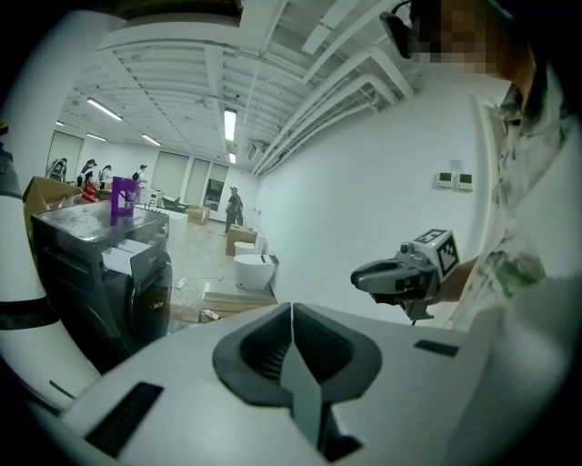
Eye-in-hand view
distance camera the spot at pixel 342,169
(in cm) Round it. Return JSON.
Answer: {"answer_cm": 135}
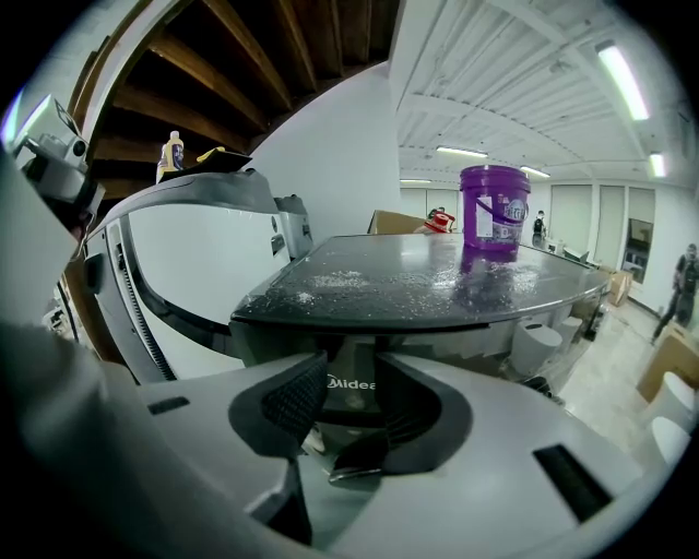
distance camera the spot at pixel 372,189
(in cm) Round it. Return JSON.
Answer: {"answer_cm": 147}
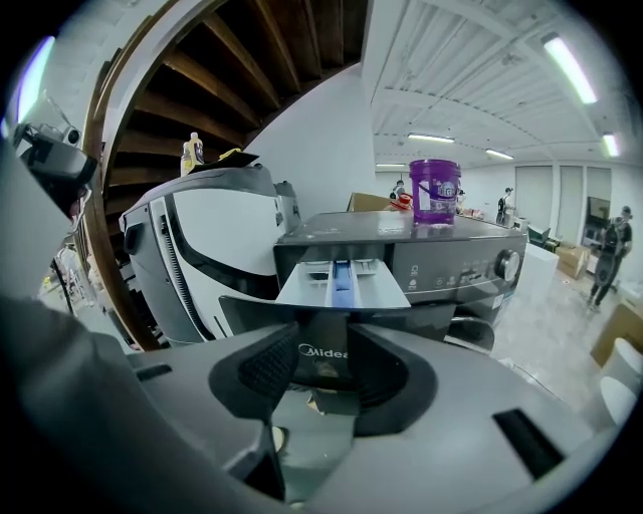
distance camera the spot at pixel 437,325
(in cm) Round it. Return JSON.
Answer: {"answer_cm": 11}
